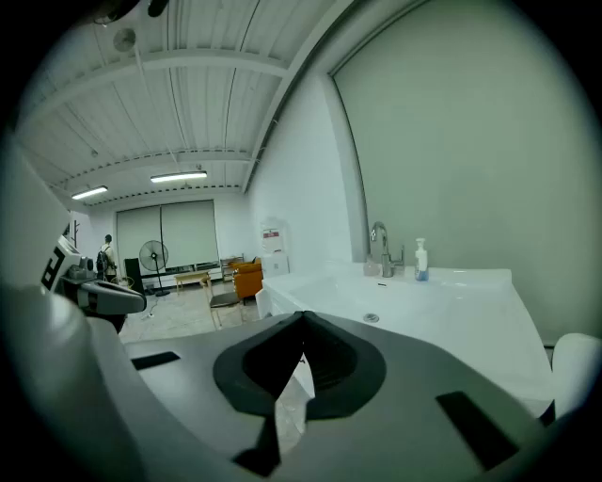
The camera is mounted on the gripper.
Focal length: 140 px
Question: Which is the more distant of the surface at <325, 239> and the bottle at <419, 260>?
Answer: Farther: the surface at <325, 239>

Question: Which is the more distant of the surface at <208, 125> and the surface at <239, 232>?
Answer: Farther: the surface at <239, 232>

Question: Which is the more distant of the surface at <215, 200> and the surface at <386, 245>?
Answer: Farther: the surface at <215, 200>

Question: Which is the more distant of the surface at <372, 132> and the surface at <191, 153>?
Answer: Farther: the surface at <191, 153>

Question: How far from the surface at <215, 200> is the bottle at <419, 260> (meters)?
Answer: That's roughly 5.07 m.

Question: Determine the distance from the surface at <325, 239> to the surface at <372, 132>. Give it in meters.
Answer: I get 0.85 m.

